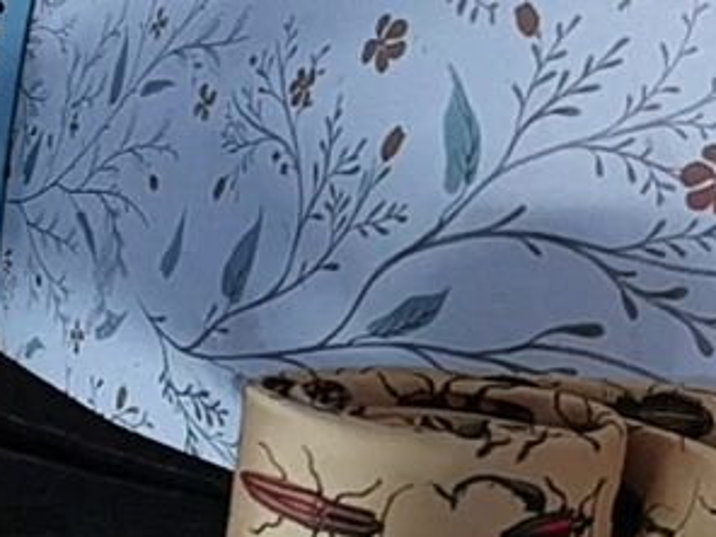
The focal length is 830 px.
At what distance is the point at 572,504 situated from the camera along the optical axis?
117 mm

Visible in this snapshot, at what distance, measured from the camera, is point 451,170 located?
196 mm

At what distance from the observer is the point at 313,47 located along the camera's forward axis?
0.797 ft

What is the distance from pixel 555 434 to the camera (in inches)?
4.53

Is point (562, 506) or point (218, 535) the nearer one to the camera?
point (562, 506)

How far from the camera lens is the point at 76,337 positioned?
0.356m

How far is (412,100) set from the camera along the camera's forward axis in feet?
0.682

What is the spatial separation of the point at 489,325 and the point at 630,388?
39 mm

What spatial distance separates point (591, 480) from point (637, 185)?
66 mm

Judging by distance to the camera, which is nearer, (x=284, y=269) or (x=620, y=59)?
(x=620, y=59)

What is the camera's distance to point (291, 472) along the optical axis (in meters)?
0.117

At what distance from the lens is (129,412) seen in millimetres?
312

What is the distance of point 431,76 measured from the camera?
204 mm

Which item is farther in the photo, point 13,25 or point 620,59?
point 13,25

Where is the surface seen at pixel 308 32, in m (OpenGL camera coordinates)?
(-0.016, 0.071, -0.245)

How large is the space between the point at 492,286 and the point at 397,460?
7.9 centimetres

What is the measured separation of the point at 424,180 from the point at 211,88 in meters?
0.115

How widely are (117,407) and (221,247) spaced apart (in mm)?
96

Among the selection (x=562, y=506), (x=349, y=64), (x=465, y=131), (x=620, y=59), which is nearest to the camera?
(x=562, y=506)

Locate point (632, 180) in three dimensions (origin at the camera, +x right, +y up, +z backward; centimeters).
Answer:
(5.5, 1.8, -15.8)

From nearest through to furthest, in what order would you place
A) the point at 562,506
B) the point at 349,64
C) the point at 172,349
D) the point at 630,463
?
the point at 562,506
the point at 630,463
the point at 349,64
the point at 172,349

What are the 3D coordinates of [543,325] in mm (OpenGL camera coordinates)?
(39, -12, -172)

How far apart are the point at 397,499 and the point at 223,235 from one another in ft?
0.561
